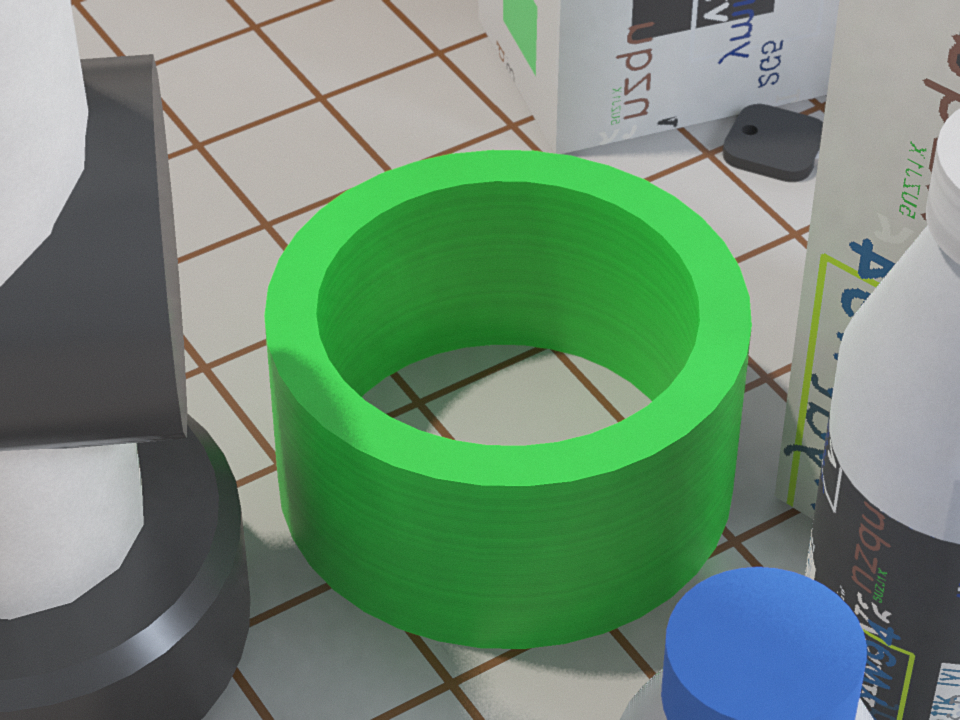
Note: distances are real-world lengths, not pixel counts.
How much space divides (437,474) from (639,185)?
9.2cm

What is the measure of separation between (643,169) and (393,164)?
0.060m

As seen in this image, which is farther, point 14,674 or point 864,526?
point 14,674

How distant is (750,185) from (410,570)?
15.9cm

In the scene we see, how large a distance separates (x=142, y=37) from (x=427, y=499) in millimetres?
214

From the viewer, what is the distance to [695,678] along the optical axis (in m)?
0.358

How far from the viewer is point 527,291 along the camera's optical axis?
0.530 m

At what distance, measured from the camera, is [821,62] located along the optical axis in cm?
59.6

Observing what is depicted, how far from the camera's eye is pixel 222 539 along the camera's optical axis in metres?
0.456

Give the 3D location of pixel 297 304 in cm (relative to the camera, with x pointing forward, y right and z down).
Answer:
(48.1, -3.6, -1.1)

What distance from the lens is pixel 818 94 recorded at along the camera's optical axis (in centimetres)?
60.3

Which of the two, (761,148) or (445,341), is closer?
(445,341)

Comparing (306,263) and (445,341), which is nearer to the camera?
(306,263)

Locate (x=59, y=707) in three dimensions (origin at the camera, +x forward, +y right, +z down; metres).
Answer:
(0.433, -0.075, 0.062)

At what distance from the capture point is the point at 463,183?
0.507 meters

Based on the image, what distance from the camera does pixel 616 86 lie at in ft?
1.898

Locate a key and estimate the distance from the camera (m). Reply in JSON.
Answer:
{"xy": [774, 143], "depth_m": 0.586}

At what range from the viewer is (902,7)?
16.13 inches
